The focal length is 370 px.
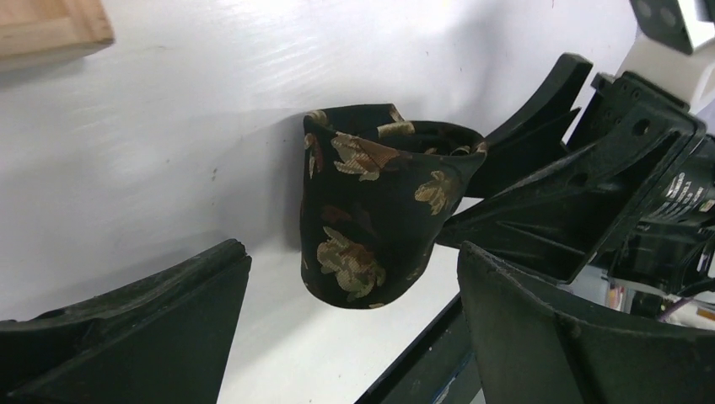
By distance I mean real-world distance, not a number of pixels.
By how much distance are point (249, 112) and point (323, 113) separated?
34 mm

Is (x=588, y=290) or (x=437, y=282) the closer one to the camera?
(x=437, y=282)

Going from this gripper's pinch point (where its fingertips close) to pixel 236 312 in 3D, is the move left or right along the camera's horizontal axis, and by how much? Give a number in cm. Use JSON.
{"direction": "left", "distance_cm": 4.2}

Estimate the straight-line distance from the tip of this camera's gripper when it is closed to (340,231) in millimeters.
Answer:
9

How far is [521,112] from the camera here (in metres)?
0.237

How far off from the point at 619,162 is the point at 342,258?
132 mm

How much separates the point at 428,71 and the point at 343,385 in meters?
0.215

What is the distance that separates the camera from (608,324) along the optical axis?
6.6 centimetres

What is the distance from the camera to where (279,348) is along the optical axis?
0.199 metres

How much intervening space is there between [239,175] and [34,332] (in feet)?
0.367

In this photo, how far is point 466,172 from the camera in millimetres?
151

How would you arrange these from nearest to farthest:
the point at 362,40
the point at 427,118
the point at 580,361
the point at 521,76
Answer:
the point at 580,361, the point at 362,40, the point at 427,118, the point at 521,76

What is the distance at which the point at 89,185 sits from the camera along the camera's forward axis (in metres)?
0.124

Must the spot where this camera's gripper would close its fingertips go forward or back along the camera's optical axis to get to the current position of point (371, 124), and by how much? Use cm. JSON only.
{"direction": "forward", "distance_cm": 4.3}

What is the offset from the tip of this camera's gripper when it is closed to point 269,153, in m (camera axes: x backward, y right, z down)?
(-0.019, -0.038, -0.041)

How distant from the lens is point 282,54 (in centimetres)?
16.3

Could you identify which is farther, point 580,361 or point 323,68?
point 323,68

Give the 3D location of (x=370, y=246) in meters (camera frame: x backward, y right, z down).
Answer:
(-0.155, 0.003, 0.017)

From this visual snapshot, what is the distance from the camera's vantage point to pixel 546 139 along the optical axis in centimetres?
23.1

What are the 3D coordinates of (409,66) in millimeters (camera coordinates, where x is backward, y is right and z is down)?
(-220, 28, -84)

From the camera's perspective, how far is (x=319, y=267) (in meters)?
0.163

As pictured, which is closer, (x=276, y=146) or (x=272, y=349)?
(x=276, y=146)

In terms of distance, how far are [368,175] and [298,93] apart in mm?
62

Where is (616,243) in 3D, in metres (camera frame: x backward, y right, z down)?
(-0.194, 0.136, 0.020)

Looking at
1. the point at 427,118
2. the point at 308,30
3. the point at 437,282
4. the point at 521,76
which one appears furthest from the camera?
the point at 521,76

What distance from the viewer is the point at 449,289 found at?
0.314 m
